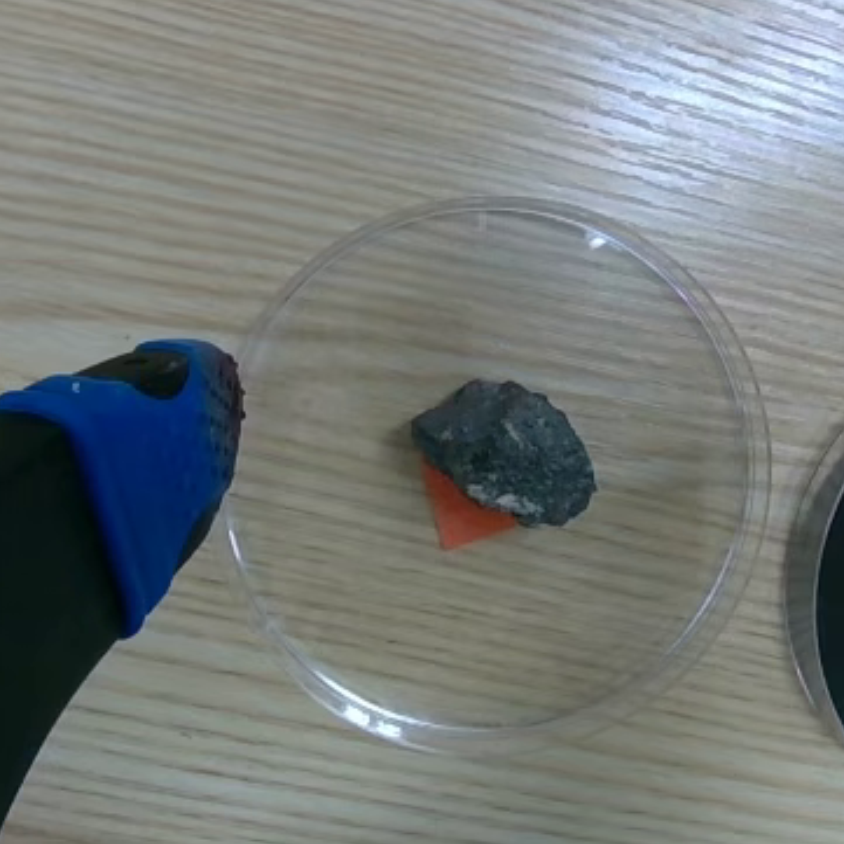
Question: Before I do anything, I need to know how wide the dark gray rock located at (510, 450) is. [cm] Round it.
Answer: 3 centimetres

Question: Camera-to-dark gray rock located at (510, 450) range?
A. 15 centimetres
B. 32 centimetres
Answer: A

